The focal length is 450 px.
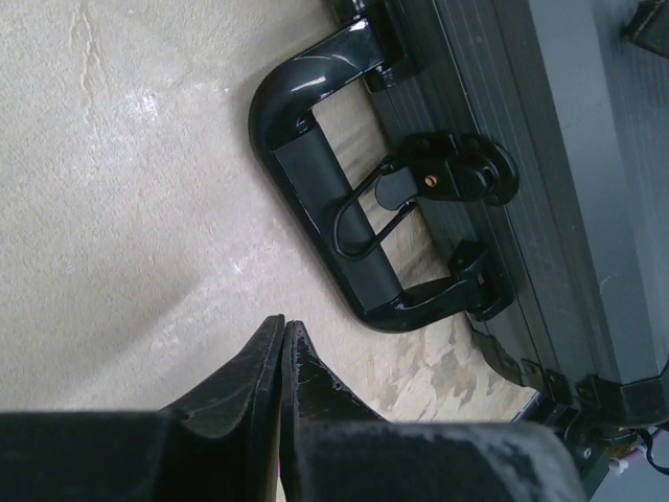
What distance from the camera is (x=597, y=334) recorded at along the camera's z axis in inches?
7.83

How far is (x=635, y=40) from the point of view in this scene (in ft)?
0.45

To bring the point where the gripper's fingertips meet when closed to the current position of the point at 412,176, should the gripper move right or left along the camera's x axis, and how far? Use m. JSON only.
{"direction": "right", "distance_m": 0.050}

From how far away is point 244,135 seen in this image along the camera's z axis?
18.1 cm

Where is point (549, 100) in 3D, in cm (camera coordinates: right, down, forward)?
(6.7, -4.7, 14.5)

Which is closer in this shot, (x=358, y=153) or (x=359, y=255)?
(x=359, y=255)

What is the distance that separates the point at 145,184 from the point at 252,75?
0.06 metres

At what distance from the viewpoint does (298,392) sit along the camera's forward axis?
0.08m

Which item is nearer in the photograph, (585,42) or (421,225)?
(585,42)

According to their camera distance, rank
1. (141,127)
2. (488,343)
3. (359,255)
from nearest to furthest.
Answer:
(141,127), (359,255), (488,343)

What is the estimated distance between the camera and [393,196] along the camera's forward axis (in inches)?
7.92

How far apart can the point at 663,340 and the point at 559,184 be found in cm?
9.5

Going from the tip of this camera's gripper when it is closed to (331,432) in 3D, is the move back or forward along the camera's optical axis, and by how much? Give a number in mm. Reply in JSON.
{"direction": "back", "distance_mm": 115}

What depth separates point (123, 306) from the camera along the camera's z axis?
16.2 cm

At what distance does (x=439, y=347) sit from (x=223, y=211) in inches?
6.32

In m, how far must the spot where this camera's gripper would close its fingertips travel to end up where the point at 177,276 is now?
0.05

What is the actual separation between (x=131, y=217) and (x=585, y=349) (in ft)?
0.67

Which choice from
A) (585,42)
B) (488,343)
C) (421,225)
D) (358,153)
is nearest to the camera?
(585,42)

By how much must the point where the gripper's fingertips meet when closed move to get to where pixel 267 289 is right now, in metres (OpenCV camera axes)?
(-0.014, -0.008, 0.050)

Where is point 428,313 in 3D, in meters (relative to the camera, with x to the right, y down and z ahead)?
(0.044, 0.030, 0.218)

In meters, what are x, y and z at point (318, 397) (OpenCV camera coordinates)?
(-0.003, 0.027, 0.082)

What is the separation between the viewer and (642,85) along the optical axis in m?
0.16

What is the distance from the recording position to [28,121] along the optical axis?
0.14 metres

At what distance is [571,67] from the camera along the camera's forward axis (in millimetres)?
138

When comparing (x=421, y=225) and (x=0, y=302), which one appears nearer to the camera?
(x=0, y=302)

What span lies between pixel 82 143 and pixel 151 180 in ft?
0.08

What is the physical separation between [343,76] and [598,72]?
0.08 m
